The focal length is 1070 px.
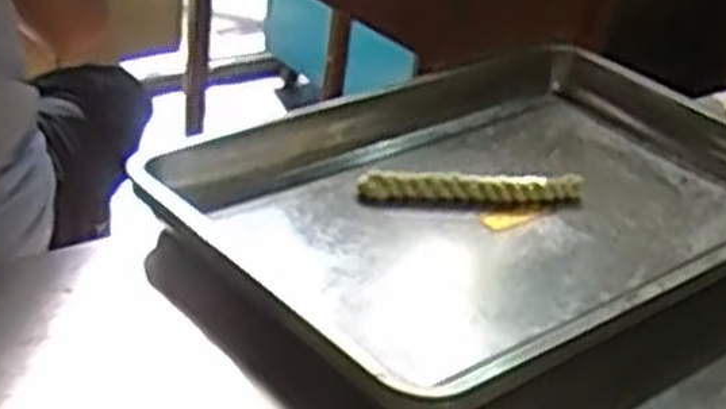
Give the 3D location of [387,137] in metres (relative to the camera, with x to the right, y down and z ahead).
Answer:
(0.027, -0.074, 1.165)

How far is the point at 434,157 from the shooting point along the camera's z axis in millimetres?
1165

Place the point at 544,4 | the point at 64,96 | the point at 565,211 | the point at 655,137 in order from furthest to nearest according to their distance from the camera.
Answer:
1. the point at 544,4
2. the point at 64,96
3. the point at 655,137
4. the point at 565,211

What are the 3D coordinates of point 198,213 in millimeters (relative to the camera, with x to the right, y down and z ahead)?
(-148, 9, 961)

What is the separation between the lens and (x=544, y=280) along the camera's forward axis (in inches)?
37.84

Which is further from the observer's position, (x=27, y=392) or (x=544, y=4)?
(x=544, y=4)

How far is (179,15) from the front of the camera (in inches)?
80.53

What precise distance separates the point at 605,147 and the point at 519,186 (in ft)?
0.586

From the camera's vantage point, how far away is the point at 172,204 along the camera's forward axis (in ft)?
3.205

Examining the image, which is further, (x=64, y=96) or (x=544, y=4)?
(x=544, y=4)

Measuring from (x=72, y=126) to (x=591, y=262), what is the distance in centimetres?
69.7

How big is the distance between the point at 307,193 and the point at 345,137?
120 millimetres

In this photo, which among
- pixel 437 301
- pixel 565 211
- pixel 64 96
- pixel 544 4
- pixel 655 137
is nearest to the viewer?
pixel 437 301

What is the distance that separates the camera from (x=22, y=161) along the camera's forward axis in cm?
103.5

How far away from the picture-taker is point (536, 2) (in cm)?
153.4

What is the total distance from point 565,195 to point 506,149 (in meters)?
0.129

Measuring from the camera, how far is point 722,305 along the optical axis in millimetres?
963

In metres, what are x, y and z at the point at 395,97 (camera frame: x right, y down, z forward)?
(0.036, -0.120, 1.199)

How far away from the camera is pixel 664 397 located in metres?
0.830

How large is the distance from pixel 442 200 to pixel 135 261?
0.310 m

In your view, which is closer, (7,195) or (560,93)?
(7,195)

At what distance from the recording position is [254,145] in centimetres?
108.2

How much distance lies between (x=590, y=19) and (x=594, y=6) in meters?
0.021
